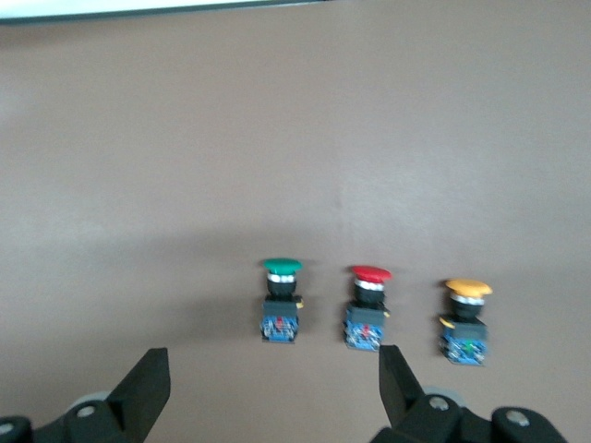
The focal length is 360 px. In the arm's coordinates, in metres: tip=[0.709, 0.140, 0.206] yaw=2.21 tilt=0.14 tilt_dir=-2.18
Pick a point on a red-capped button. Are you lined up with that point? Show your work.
Red-capped button: at (370, 274)
Spot straight below the gripper: (293, 288)
Gap right in the image ≈ 0.074 m
Gap up in the image ≈ 0.014 m
Image right, in the arm's axes = (cos(yaw), sin(yaw)) = (cos(2.21), sin(2.21)) = (-0.597, 0.803)
Image up, in the arm's axes = (-sin(yaw), cos(yaw)) = (-0.803, -0.597)
Move = gap right × image right + gap up × image up = 0.074 × (-0.597, 0.803) + 0.014 × (-0.803, -0.597) = (-0.055, 0.051) m
Goal = tip + move = (0.709, 0.140) + (-0.055, 0.051) = (0.654, 0.191) m
Length of the move = √((-0.055)² + 0.051²) = 0.075 m
Lined up (within 0.02 m)? 0.075 ≥ 0.02, so no
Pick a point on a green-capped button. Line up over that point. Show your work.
Green-capped button: at (280, 267)
Spot straight below the gripper: (293, 288)
Gap right in the image ≈ -0.011 m
Gap up in the image ≈ 0.022 m
Image right, in the arm's axes = (cos(yaw), sin(yaw)) = (cos(2.21), sin(2.21)) = (-0.597, 0.803)
Image up, in the arm's axes = (-sin(yaw), cos(yaw)) = (-0.803, -0.597)
Move = gap right × image right + gap up × image up = -0.011 × (-0.597, 0.803) + 0.022 × (-0.803, -0.597) = (-0.011, -0.022) m
Goal = tip + move = (0.709, 0.140) + (-0.011, -0.022) = (0.698, 0.118) m
Length of the move = √((-0.011)² + (-0.022)²) = 0.025 m
Lined up before moving (within 0.02 m)? 0.025 ≥ 0.02, so no
